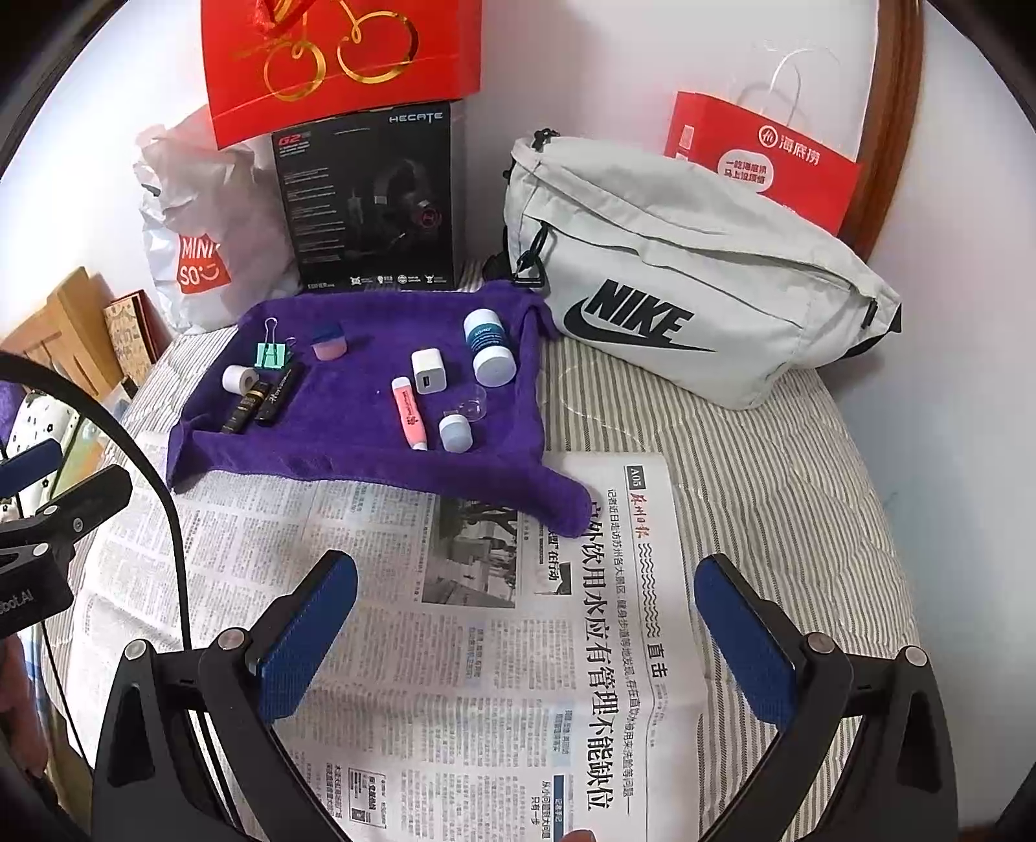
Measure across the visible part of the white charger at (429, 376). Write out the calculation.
True size ≈ 3.9 cm
Edge pixels: (426, 349), (431, 393)
Size in pixels = √((431 − 426)² + (393 − 349)²) = 44 px
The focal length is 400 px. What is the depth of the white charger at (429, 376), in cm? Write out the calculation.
Depth = focal length × true size / size in pixels = 400 × 3.9 / 44 = 35.5 cm
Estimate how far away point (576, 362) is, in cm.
38.5
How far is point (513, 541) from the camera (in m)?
0.27
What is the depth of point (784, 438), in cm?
34.3
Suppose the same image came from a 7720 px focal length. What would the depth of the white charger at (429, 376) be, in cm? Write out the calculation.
Depth = focal length × true size / size in pixels = 7720 × 3.9 / 44 = 684.3 cm
